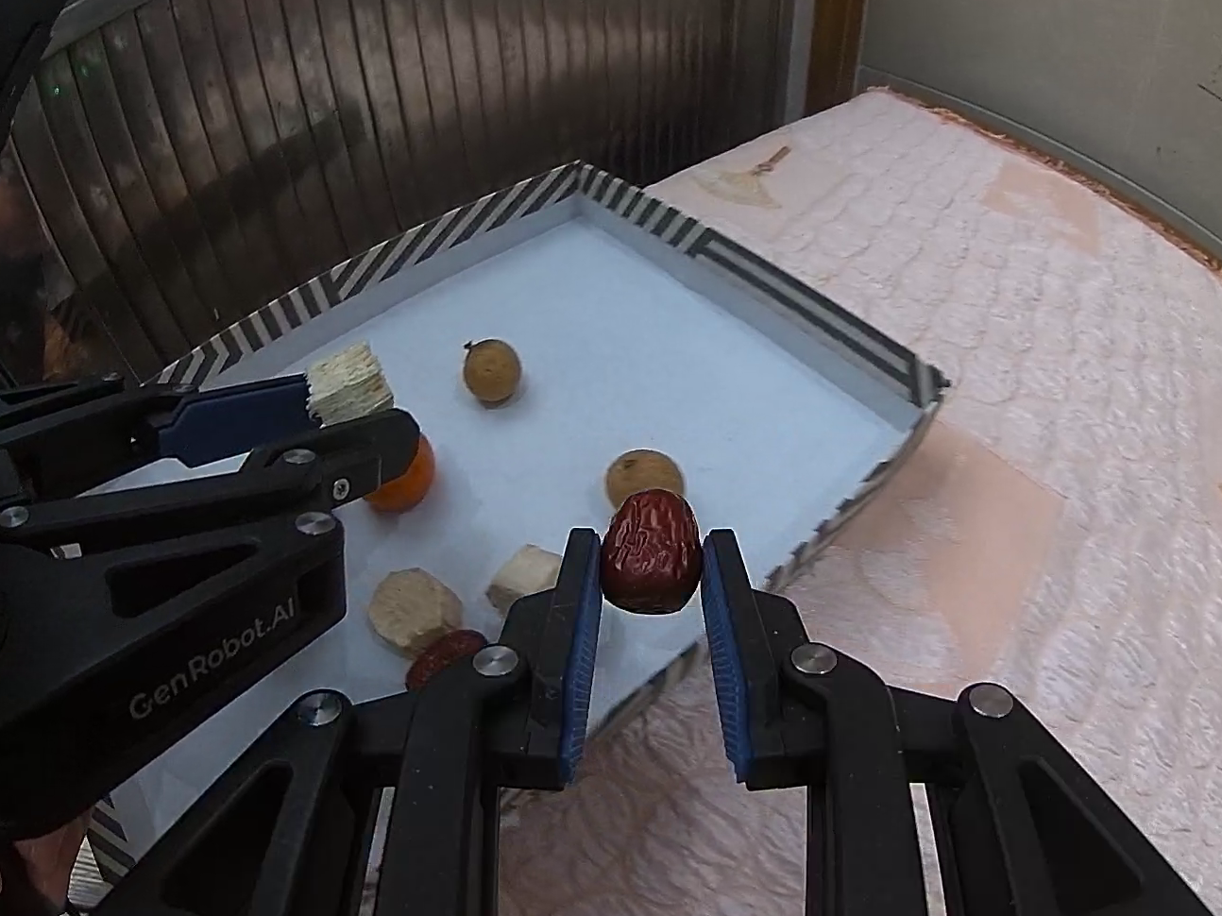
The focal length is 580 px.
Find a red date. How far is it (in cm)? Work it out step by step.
Position in the image: (648, 559)
Endpoints: (651, 490), (651, 613)
Span in pixels = 613 - 490 = 123 px
True span ≈ 2.7 cm
Distance from the camera = focal length * true span / span in pixels = 580 * 2.7 / 123 = 12.7 cm
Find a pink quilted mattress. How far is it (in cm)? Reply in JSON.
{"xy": [1062, 547], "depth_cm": 18.1}
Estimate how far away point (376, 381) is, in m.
0.143
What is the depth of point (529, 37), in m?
0.376
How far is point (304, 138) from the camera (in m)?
0.294
